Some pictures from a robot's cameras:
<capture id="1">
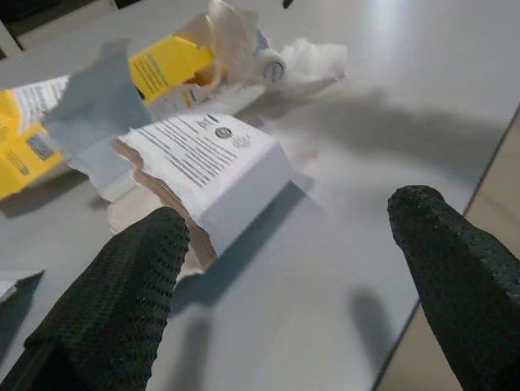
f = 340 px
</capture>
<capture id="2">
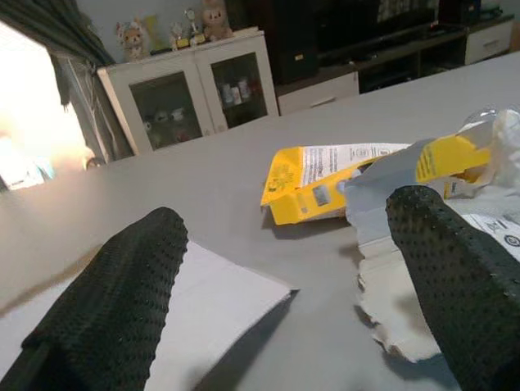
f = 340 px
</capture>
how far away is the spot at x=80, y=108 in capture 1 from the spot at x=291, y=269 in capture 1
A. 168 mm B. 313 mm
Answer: A.
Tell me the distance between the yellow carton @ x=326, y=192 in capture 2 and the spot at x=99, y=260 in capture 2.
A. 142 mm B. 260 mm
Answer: B.
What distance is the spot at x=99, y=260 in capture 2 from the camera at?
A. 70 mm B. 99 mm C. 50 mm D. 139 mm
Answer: A.
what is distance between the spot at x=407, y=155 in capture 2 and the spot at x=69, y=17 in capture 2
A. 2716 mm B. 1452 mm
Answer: B.
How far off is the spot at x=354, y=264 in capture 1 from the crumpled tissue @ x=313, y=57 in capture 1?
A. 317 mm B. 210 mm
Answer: B.
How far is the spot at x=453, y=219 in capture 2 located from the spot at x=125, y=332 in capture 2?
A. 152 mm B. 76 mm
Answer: B.
